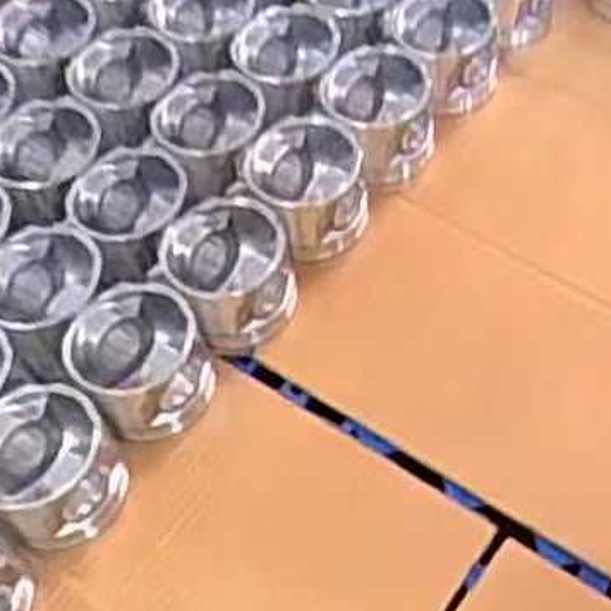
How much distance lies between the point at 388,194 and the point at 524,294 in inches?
6.13

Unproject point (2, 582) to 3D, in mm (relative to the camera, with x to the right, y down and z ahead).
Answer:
(-198, 183, 790)

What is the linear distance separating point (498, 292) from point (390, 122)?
0.170 metres

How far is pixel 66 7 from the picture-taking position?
41.99 inches

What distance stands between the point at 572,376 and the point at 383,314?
0.165 meters

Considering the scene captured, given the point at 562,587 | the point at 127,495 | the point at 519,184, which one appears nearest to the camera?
the point at 562,587

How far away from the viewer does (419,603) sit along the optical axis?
2.653 ft

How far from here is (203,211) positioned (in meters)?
0.926

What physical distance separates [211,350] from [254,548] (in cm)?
16.6

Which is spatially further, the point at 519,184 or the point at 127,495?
the point at 519,184

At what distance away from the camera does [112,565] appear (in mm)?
848

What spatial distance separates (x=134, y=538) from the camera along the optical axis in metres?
0.855

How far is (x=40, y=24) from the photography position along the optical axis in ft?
3.507

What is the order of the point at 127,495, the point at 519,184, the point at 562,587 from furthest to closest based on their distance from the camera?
the point at 519,184
the point at 127,495
the point at 562,587

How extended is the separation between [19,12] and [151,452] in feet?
1.427

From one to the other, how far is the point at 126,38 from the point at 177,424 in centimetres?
36.1

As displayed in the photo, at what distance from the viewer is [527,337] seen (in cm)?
93.5

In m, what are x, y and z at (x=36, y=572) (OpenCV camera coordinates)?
(-0.189, 0.190, 0.848)

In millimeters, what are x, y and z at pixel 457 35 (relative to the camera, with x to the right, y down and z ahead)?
(140, -249, 1038)

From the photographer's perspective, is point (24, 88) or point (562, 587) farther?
point (24, 88)

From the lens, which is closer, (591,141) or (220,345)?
(220,345)

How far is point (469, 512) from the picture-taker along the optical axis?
835 mm

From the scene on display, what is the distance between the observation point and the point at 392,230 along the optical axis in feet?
3.242
